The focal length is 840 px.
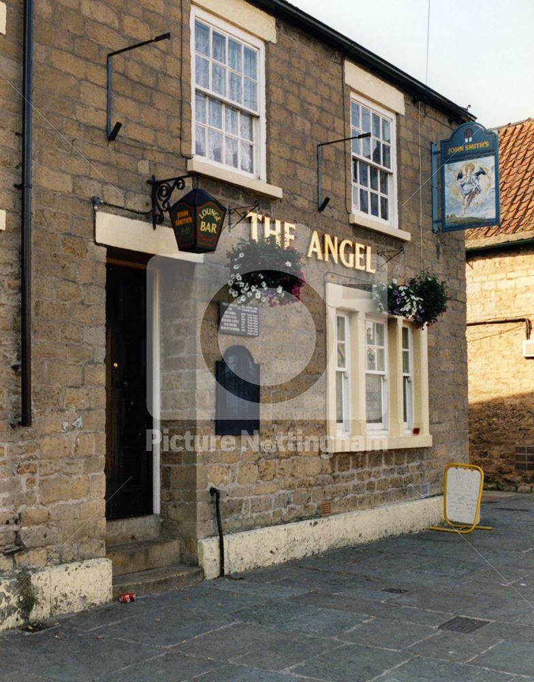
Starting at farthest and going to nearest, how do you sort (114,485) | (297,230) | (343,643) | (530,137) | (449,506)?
1. (530,137)
2. (449,506)
3. (297,230)
4. (114,485)
5. (343,643)

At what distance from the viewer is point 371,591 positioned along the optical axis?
7508 millimetres

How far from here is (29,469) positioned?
21.2 feet

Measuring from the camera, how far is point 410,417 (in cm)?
1148

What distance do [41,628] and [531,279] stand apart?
12.8 metres

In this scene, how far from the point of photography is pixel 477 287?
56.4 ft

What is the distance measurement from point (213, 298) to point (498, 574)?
391 centimetres

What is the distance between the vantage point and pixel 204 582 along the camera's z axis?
7797 millimetres

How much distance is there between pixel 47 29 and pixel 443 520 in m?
8.29

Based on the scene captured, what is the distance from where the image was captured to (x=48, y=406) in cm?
666

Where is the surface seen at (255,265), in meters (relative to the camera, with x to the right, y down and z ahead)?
(-0.12, -0.75, 8.32)

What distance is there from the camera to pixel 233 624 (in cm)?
636

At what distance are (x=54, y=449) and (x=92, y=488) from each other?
0.53 m

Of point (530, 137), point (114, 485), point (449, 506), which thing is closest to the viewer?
point (114, 485)

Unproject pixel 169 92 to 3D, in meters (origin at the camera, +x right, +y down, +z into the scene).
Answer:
(-0.92, -2.36, 7.96)

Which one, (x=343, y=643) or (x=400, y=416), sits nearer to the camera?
(x=343, y=643)

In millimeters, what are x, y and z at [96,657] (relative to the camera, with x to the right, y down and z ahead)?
(-1124, 2085, 5512)

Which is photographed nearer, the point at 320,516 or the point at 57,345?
the point at 57,345

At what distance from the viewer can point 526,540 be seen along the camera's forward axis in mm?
10312

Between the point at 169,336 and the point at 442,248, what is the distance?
18.1 ft

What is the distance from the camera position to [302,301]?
954cm

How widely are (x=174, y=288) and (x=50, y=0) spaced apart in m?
2.81
